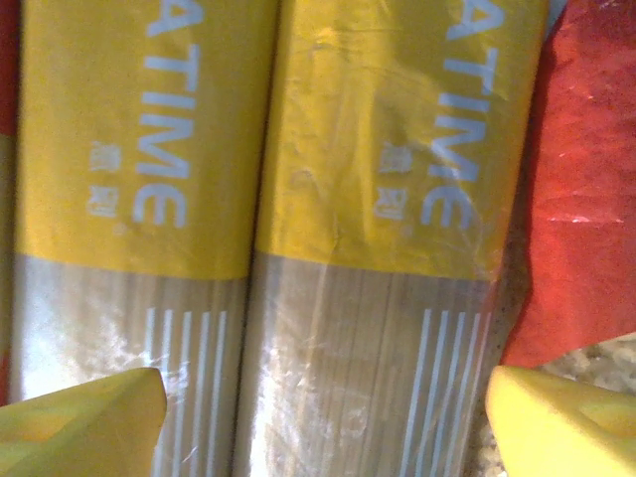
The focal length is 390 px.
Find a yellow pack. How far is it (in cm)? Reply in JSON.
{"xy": [400, 106], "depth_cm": 11.2}
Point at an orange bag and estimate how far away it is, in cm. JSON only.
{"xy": [581, 300], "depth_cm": 11.1}
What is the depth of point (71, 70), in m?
0.114
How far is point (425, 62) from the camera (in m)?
0.110
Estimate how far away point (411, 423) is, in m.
0.125
